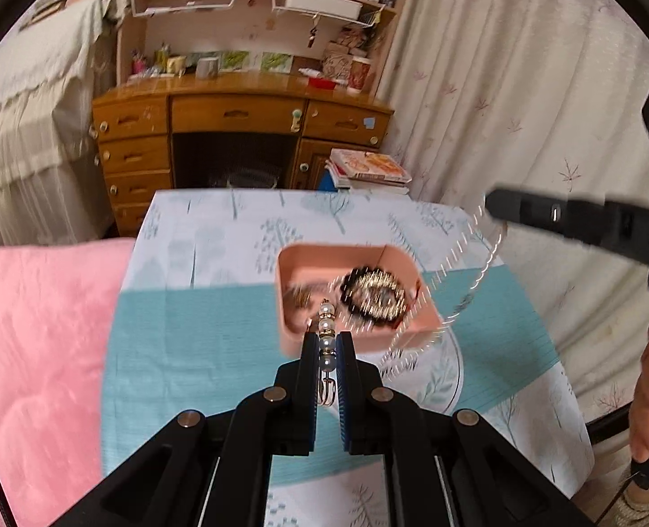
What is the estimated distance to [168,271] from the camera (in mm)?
312

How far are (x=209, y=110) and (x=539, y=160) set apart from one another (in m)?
1.00

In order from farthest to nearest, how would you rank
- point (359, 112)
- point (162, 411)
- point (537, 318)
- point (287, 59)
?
point (287, 59), point (359, 112), point (537, 318), point (162, 411)

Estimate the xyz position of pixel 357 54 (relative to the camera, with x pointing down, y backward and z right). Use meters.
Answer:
(-1.042, -1.075, 0.165)

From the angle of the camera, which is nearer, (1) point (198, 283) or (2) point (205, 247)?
(1) point (198, 283)

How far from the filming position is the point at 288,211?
44.1 cm

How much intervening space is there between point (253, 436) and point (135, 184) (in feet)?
3.98

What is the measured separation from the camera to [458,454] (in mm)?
53

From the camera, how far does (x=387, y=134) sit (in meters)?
1.06

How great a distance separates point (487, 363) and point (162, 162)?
1169mm

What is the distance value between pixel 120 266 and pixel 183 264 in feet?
0.80

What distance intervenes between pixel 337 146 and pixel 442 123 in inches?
16.61

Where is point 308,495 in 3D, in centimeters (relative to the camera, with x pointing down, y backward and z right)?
(20.4, -17.9, -1.4)

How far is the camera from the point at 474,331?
351mm

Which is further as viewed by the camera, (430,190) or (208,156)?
(208,156)

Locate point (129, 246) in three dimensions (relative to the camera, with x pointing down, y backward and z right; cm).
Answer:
(-3.9, -48.2, -41.5)

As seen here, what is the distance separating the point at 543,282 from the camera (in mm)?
470

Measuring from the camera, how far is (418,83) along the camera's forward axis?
0.85m

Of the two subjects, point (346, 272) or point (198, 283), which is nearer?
point (198, 283)

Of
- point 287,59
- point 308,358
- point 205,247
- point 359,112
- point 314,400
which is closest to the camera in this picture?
point 314,400

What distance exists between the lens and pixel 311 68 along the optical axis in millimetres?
1179

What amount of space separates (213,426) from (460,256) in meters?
0.49

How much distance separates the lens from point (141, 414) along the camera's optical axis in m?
0.19
